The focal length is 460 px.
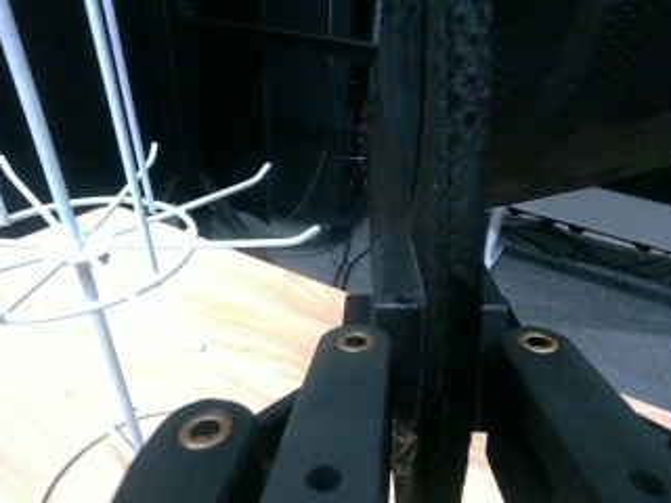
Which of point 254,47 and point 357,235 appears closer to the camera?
point 254,47

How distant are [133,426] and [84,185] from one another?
39.27 inches

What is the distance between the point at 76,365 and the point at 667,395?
1405 millimetres

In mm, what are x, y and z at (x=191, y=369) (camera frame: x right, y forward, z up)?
(-128, 422, -107)

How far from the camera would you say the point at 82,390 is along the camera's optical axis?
39.8cm

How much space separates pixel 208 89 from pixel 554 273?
1.40 metres

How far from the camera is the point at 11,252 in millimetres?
572

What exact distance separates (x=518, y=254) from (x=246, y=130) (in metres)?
1.15

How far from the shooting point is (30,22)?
3.034ft

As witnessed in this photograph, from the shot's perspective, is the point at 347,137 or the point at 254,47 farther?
the point at 347,137

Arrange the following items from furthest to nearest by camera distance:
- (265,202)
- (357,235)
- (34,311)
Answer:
(357,235) > (265,202) > (34,311)

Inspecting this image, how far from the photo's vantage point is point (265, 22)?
1427mm

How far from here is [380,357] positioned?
0.07 meters

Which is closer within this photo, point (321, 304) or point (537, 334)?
point (537, 334)

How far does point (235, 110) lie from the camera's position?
1535 millimetres

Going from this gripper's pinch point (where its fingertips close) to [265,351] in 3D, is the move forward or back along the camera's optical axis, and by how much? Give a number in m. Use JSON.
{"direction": "forward", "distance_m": 0.335}

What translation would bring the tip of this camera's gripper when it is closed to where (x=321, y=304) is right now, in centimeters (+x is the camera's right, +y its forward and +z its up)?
(-3.3, 39.9, -5.3)

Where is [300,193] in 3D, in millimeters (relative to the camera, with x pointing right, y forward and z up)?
(-123, 1692, 212)

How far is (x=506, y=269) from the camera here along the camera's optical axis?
169.9cm

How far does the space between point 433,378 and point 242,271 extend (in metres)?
0.51

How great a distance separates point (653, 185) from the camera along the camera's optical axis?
1.39 metres

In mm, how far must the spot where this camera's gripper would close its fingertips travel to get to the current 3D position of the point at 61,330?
454

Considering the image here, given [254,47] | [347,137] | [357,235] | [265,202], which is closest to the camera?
[254,47]

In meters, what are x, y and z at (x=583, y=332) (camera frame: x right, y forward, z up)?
(0.796, 1.393, -0.259)

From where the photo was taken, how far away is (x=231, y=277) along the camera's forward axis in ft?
1.80

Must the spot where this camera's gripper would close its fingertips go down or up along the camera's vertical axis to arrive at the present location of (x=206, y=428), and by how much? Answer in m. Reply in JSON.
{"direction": "down", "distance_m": 0.017}
